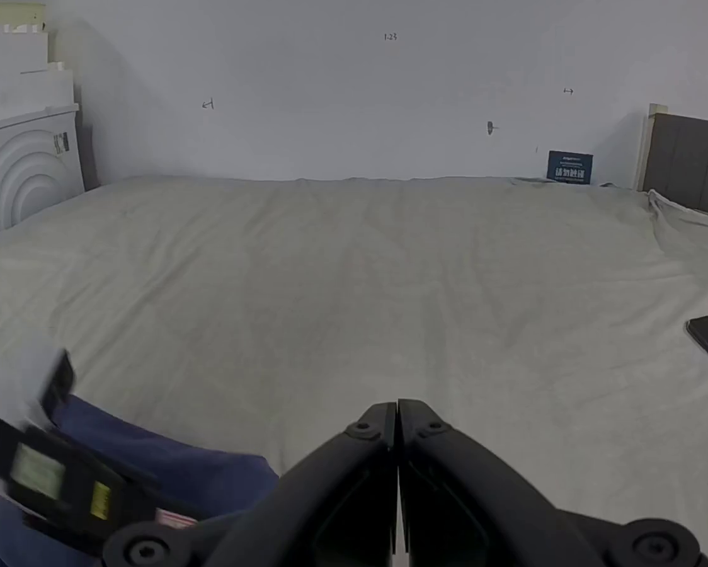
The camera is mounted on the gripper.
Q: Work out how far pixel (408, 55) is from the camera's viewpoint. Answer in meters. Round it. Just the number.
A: 0.96
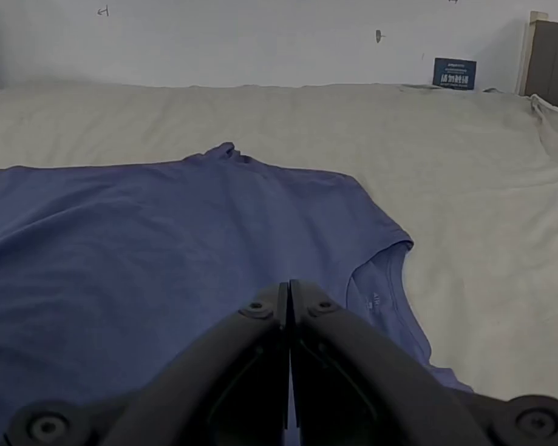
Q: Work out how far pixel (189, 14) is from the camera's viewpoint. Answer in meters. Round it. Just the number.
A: 0.97
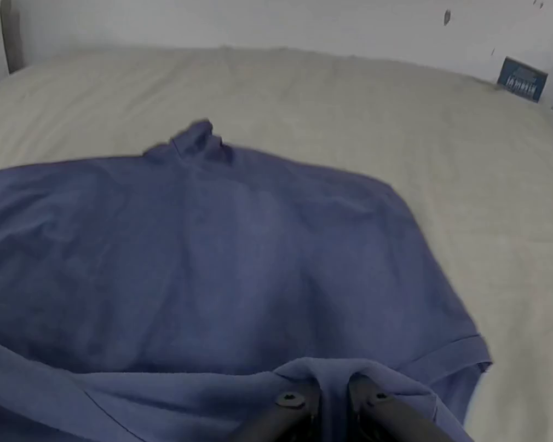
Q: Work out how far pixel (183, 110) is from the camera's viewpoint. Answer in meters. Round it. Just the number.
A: 0.41
